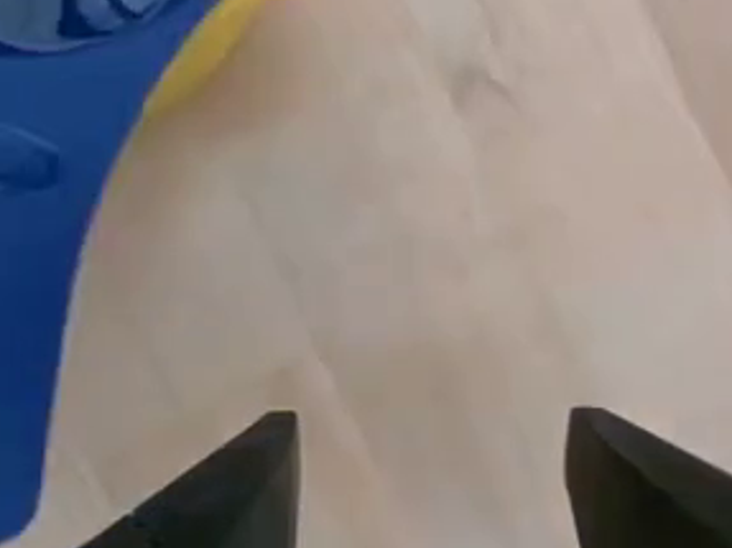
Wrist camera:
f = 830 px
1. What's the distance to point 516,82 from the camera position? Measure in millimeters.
I'd say 163 millimeters.
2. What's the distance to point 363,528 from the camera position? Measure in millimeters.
I'd say 154 millimeters.
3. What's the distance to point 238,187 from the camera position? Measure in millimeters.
I'd say 153 millimeters.
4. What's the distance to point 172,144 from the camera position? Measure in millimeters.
I'd say 152 millimeters.
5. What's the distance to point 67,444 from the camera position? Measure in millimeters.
I'd say 146 millimeters.
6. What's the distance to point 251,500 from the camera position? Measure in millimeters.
I'd say 77 millimeters.
